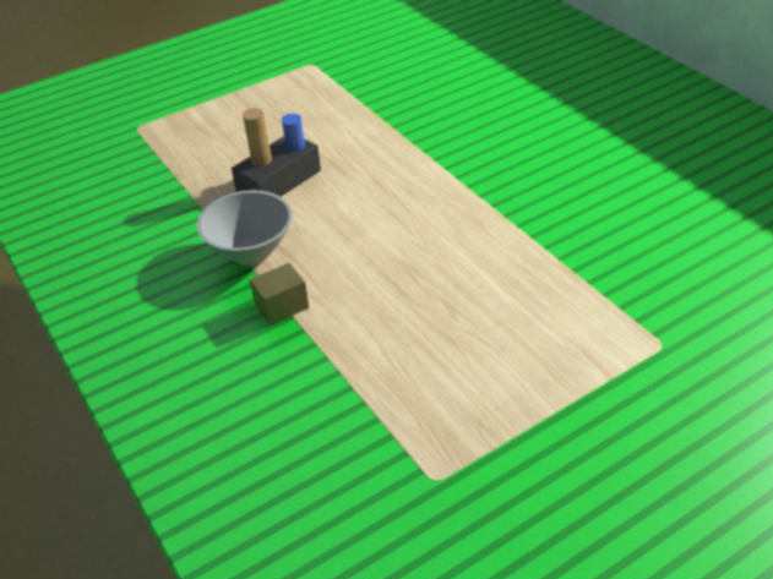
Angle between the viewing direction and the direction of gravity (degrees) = 47 deg
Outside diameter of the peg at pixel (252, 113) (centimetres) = 2.2 centimetres
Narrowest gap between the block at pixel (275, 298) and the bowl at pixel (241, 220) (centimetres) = 2.6 centimetres
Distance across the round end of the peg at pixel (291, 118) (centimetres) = 2.2 centimetres
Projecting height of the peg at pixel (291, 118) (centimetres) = 3.4 centimetres
